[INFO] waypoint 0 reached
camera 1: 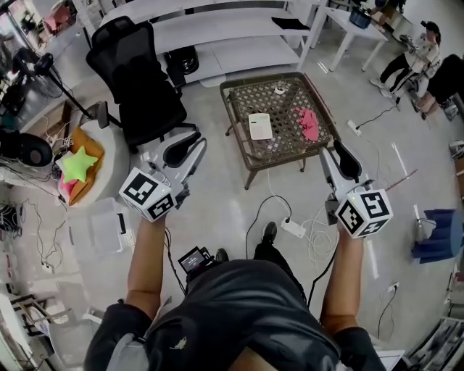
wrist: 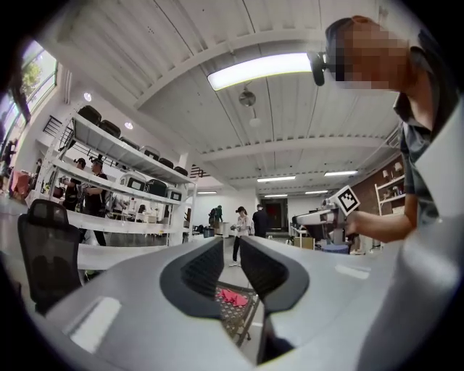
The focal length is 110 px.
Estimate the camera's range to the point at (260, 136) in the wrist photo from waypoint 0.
Approximately 1.90 m
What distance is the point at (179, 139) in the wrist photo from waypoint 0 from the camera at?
Approximately 2.16 m
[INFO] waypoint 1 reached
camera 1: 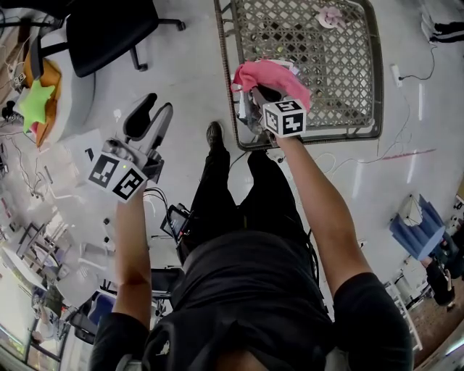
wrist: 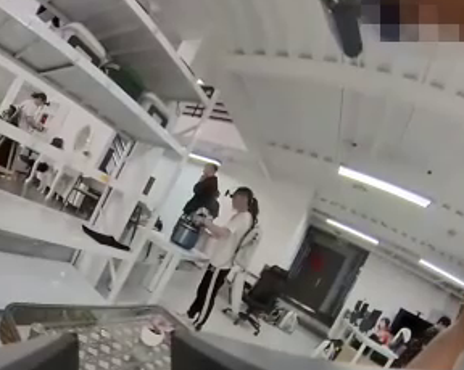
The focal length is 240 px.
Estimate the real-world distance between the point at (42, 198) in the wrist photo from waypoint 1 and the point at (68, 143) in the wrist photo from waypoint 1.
Approximately 1.29 m
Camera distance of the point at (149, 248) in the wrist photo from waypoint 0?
Approximately 1.34 m
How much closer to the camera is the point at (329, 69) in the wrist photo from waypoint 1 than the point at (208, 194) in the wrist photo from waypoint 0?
3.55 m
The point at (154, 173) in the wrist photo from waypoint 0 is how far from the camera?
Approximately 1.57 m
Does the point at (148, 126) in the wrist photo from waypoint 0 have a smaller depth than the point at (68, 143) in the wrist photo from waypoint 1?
Yes
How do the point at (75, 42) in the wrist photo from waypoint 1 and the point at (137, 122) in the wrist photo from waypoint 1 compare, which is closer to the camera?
The point at (75, 42) in the wrist photo from waypoint 1
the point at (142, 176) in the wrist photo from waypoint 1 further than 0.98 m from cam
Yes
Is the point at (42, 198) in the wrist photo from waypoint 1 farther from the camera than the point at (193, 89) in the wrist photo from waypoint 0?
Yes
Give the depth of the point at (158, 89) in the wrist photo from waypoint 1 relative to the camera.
Approximately 1.85 m
